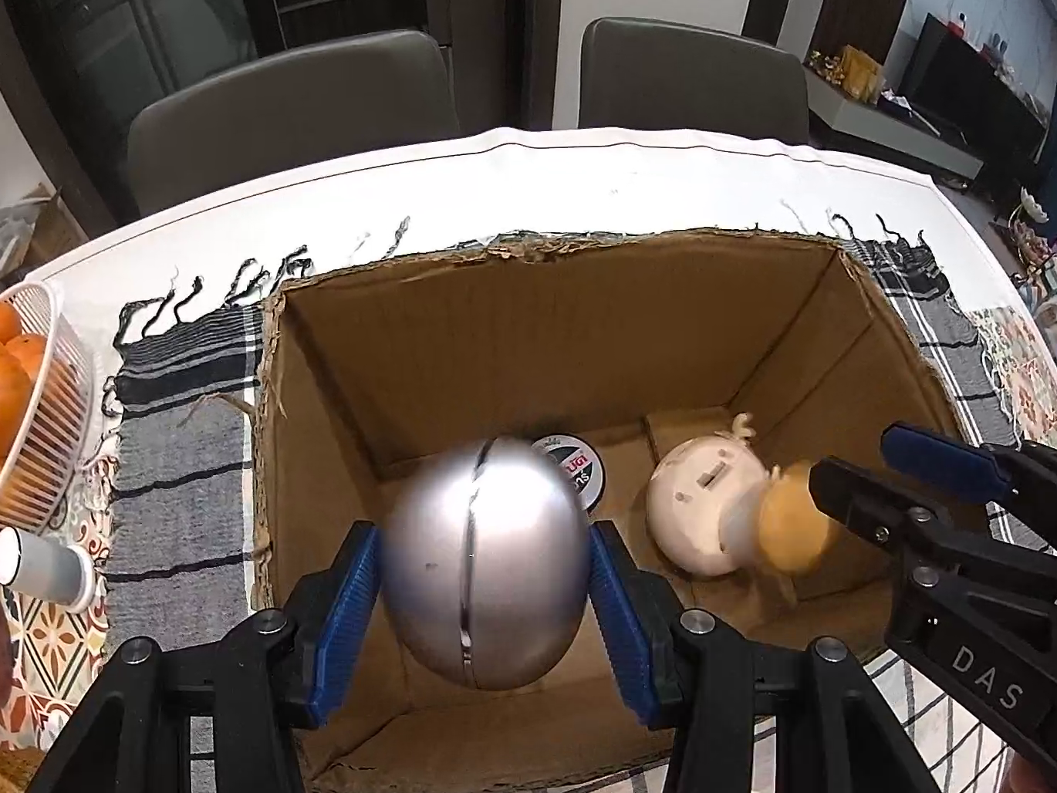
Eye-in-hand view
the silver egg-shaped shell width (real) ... 4.9 cm
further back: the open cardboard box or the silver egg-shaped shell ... the open cardboard box
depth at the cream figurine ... 20.6 cm
